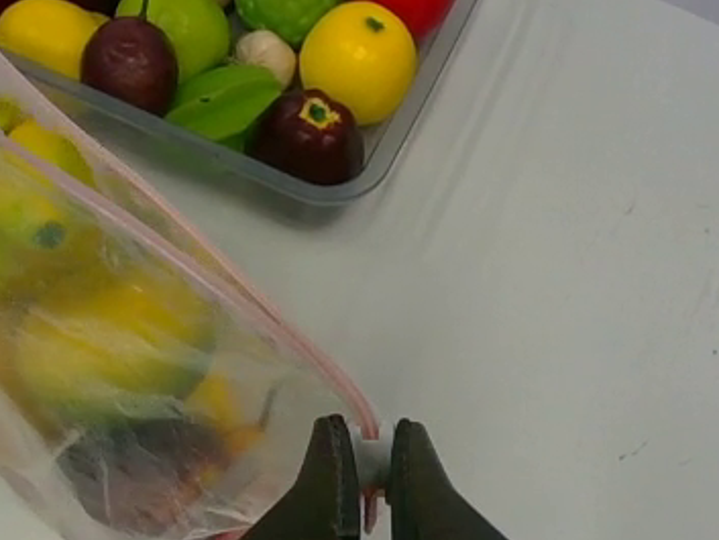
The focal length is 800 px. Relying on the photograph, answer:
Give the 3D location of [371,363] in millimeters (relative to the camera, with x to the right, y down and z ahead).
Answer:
(8, 61, 511)

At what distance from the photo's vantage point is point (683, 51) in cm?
67.5

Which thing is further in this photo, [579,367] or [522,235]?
[522,235]

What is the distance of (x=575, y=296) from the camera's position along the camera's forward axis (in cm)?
55.4

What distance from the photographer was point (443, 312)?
0.535m

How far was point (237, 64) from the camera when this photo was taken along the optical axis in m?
0.556

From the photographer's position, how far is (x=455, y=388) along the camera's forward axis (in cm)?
51.1

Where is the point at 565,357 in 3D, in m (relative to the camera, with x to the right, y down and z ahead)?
(0.139, 0.059, 0.531)

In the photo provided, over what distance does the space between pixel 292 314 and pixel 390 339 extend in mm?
66

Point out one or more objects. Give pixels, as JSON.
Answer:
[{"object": "bag", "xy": [35, 304]}, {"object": "zipper", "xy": [363, 428]}]

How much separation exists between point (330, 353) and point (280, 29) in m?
0.233

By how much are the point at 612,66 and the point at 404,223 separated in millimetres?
239

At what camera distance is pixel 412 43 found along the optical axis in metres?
0.553

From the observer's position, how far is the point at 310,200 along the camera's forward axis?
462mm

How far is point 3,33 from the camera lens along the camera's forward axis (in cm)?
52.1

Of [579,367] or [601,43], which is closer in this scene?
[579,367]

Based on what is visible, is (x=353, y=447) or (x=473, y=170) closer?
(x=353, y=447)

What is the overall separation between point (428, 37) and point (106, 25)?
23.0 cm
